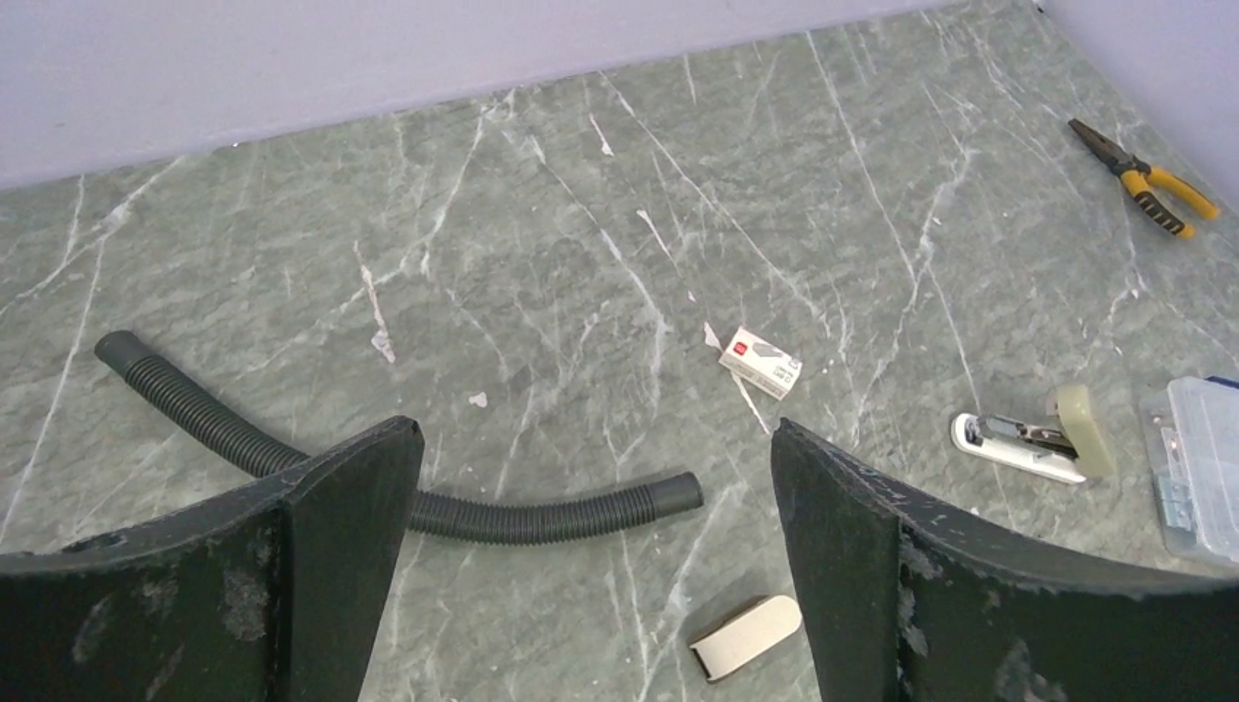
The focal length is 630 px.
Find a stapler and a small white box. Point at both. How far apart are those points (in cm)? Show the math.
Stapler: at (1055, 449), depth ≈ 45.5 cm
Small white box: at (754, 359), depth ≈ 45.7 cm
Offset in the image plane ≈ 22.9 cm
Depth offset = 45.7 − 45.5 = 0.2 cm
Straight-line distance = √(offset in the image plane² + depth offset²) = √(22.9² + 0.2²) = 22.9 cm
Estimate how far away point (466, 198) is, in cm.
50.2
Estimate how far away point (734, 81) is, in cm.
61.1
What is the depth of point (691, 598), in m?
0.398
